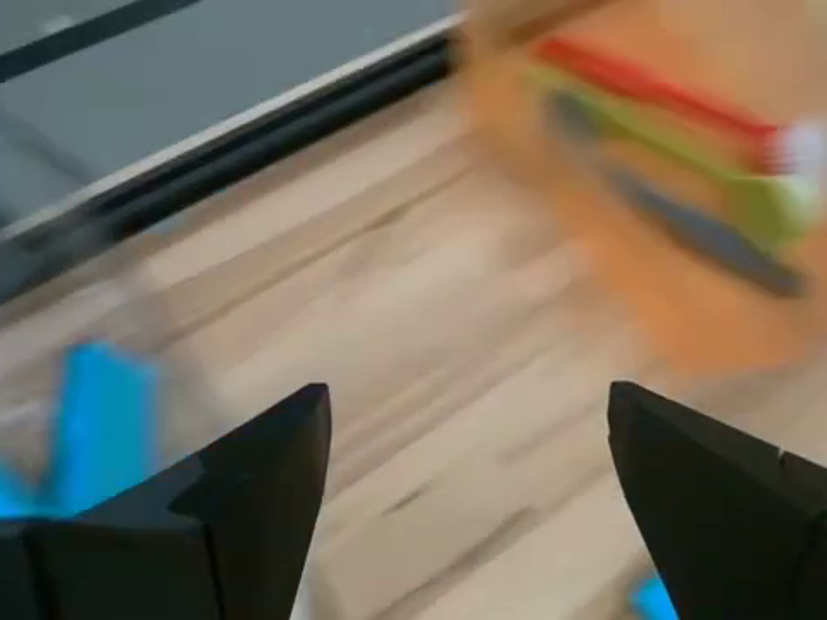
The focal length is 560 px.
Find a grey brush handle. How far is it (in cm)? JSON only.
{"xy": [700, 231], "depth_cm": 33.5}
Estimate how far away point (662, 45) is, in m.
0.387
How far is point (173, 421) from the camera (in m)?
0.281
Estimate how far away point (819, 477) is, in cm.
6.7
